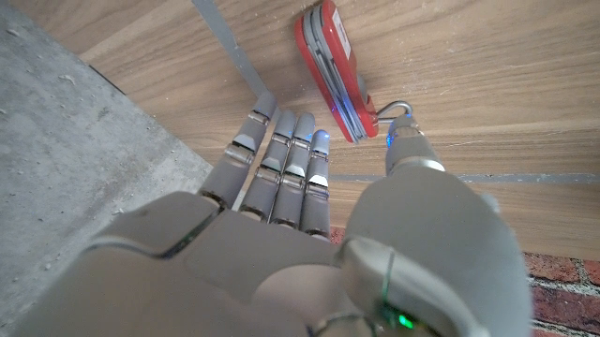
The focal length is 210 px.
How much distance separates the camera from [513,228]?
0.336 meters

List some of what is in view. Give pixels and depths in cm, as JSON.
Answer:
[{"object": "red pocket knife", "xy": [330, 69], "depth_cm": 15.3}]

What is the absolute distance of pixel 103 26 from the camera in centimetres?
21.1

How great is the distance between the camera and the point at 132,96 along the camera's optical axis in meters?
0.300

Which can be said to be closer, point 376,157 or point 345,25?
point 345,25

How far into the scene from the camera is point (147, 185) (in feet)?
1.087

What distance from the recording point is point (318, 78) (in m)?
0.158

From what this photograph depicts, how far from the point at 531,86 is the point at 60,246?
0.494m

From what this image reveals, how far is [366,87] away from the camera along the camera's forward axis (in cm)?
18.4

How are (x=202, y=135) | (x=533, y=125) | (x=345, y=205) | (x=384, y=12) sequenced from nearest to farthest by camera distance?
(x=384, y=12)
(x=533, y=125)
(x=202, y=135)
(x=345, y=205)

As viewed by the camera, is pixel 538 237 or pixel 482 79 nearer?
pixel 482 79

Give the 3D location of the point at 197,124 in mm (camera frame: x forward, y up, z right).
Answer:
(315, 72, -161)

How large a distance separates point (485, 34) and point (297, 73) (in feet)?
0.458

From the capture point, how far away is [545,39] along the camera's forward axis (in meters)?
0.133

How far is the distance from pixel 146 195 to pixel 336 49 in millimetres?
348

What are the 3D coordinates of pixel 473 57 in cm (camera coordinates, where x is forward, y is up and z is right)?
(15.1, 7.9, 12.3)

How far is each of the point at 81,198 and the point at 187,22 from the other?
0.824 ft

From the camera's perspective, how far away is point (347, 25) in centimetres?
15.4
